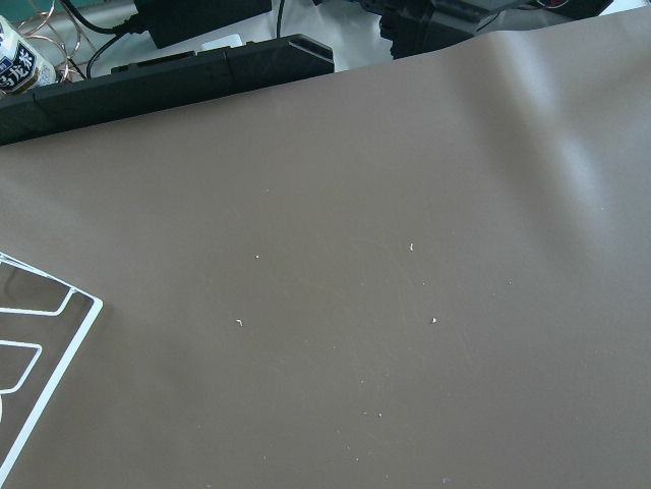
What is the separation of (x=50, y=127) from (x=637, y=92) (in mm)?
611

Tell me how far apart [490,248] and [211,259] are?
267 mm

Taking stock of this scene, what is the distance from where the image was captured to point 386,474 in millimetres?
399

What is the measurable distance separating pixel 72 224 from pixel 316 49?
29.8cm

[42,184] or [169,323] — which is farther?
[42,184]

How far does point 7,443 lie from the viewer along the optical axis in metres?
0.41

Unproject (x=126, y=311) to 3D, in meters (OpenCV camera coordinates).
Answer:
(-0.184, 0.059, 0.437)

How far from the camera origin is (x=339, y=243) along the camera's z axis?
45.3 cm

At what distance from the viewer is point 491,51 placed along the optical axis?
509 millimetres

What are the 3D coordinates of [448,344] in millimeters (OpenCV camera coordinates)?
(110, 88, 428)

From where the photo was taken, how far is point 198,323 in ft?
1.42

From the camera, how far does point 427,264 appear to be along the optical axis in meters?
0.45

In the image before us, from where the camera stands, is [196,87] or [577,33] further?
[577,33]

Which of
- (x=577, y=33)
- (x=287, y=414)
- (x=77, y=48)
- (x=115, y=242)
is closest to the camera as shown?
(x=287, y=414)

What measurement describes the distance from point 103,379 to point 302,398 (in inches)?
7.02

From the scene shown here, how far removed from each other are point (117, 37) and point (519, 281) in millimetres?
563

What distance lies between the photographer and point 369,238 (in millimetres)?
455

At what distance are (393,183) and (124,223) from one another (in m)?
0.27

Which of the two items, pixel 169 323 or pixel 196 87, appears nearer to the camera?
pixel 169 323

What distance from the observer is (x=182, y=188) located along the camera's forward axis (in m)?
0.47

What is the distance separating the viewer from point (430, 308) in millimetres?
436

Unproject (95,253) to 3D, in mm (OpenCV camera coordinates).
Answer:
(-220, 6, 451)

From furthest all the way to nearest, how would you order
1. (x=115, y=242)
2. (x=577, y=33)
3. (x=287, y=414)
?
(x=577, y=33) > (x=115, y=242) > (x=287, y=414)
